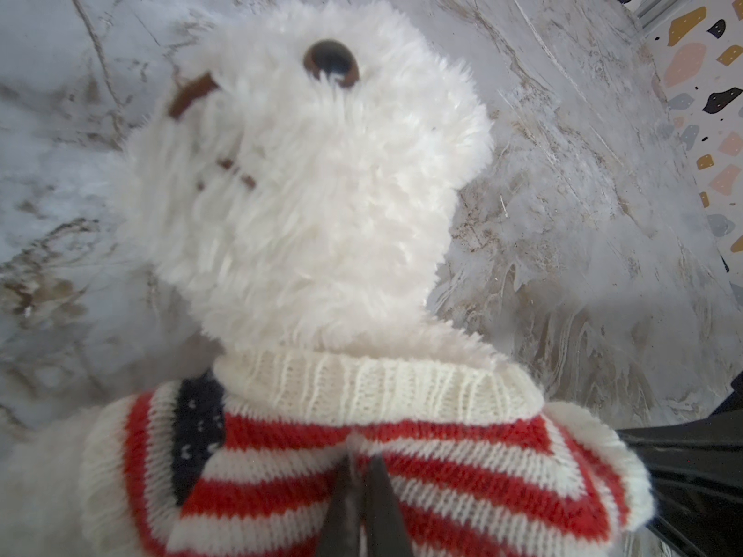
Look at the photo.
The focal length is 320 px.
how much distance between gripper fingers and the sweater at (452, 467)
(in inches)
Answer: 1.1 inches
